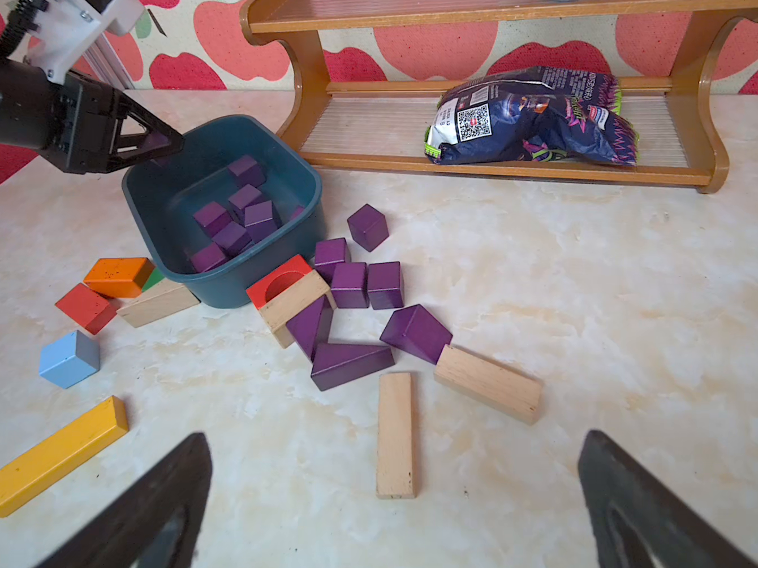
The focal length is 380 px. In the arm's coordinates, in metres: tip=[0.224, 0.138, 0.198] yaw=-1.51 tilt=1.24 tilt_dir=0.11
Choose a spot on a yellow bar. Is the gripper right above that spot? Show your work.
Yellow bar: at (43, 465)
Spot straight below the gripper: (440, 562)
Error right in the image ≈ -0.292 m
Error up in the image ≈ 0.055 m
Image right, in the arm's axes = (cos(yaw), sin(yaw)) = (cos(-1.51), sin(-1.51)) = (0.061, -0.998)
Image up, in the arm's axes = (-sin(yaw), cos(yaw)) = (0.998, 0.061)
Move = error right × image right + error up × image up = -0.292 × (0.061, -0.998) + 0.055 × (0.998, 0.061) = (0.037, 0.295) m
New position = tip + move = (0.224, 0.138) + (0.037, 0.295) = (0.261, 0.433) m
Length of the move = √(0.037² + 0.295²) = 0.297 m
Lined up (within 0.02 m)? 0.297 ≥ 0.02, so no
